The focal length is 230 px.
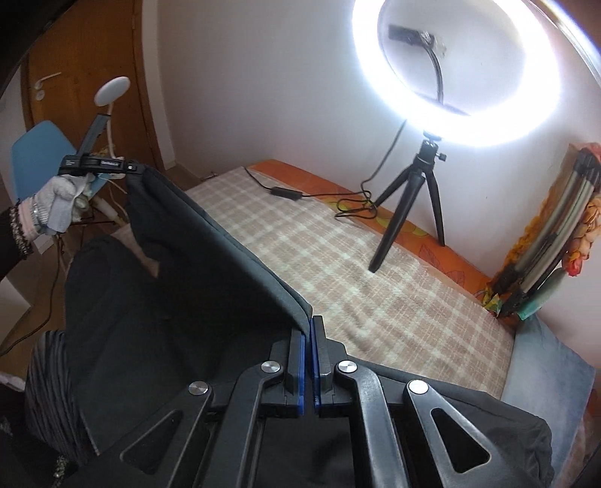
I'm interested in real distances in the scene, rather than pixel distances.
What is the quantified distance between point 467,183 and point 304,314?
0.347 metres

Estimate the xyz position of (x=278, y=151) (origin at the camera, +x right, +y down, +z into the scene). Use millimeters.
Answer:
(-70, -305, 604)

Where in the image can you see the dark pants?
(210, 270)

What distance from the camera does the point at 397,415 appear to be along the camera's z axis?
0.063 m

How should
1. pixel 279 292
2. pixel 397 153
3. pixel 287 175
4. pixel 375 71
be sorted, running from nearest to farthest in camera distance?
pixel 279 292 → pixel 375 71 → pixel 397 153 → pixel 287 175

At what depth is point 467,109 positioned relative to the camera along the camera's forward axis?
0.180m

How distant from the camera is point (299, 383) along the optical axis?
0.239 ft

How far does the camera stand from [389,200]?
0.422 meters

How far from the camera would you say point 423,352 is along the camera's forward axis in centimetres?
24.5

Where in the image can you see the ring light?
(458, 75)

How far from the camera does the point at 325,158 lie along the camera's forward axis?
0.500 metres

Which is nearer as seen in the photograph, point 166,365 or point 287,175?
point 166,365

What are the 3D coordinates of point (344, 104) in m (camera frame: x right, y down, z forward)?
(0.081, -0.305, 0.381)

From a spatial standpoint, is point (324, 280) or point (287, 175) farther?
point (287, 175)

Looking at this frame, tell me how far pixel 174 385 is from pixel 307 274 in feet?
0.753

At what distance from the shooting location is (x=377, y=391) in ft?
0.210

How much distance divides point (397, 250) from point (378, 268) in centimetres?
5.9

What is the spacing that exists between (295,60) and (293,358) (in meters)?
0.566

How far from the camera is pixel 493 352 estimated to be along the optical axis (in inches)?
9.13
